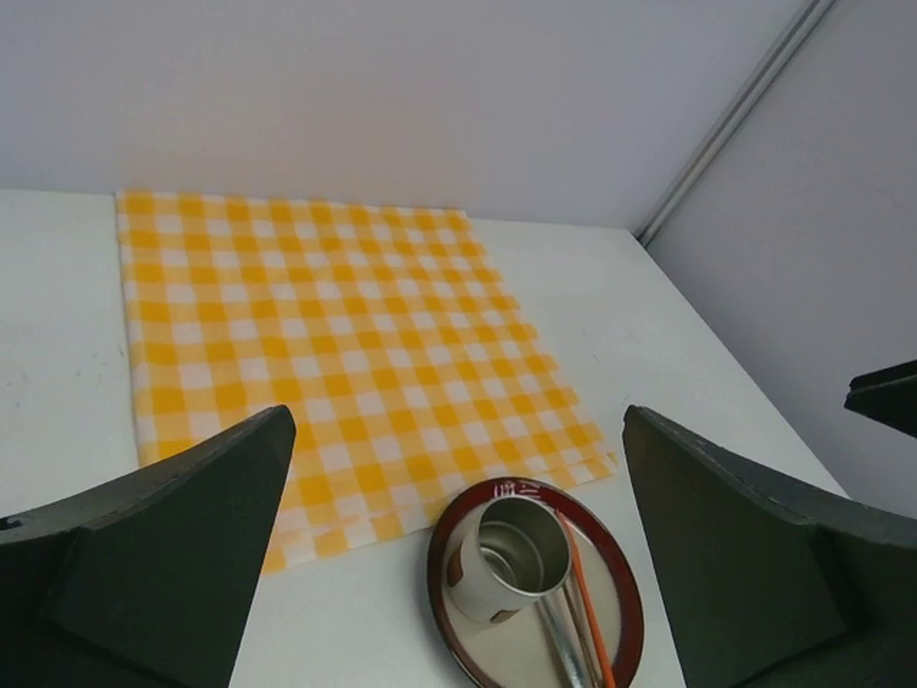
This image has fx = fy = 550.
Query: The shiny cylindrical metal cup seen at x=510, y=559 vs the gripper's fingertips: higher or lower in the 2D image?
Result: The shiny cylindrical metal cup seen at x=510, y=559 is lower in the 2D image.
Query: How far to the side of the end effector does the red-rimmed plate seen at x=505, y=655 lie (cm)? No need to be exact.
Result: From here, 5 cm to the right.
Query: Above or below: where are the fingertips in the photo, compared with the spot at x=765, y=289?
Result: The fingertips appear below the spot at x=765, y=289 in the photo.
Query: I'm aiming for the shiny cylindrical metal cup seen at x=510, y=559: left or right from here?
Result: My answer: right.
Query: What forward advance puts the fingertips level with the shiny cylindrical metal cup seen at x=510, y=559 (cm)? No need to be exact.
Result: 8 cm or so.
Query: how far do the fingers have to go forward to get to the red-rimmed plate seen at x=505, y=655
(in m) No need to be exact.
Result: I'd say 0.01 m.
